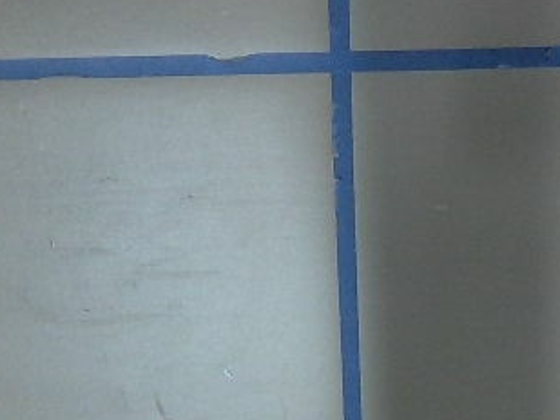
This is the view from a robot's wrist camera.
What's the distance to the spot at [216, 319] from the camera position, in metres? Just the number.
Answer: 0.452
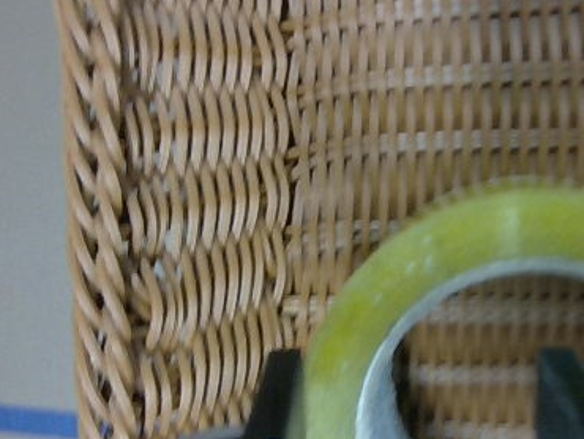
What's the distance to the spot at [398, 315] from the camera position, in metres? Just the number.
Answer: 0.170
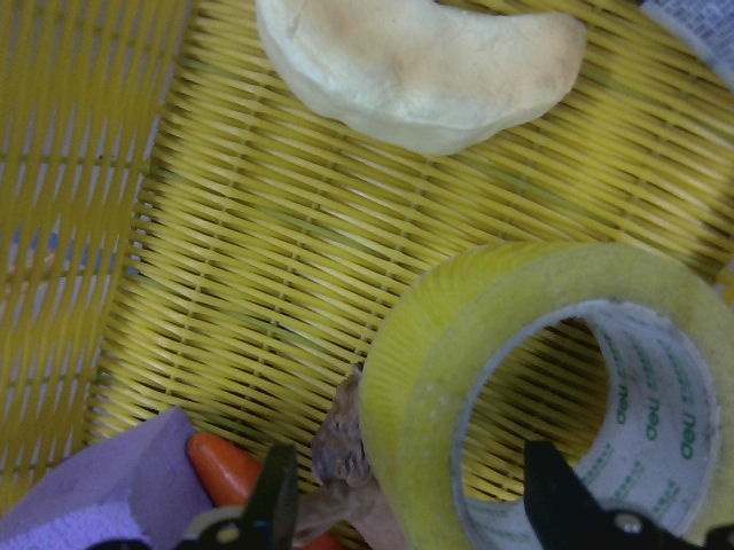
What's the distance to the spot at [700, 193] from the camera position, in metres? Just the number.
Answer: 0.184
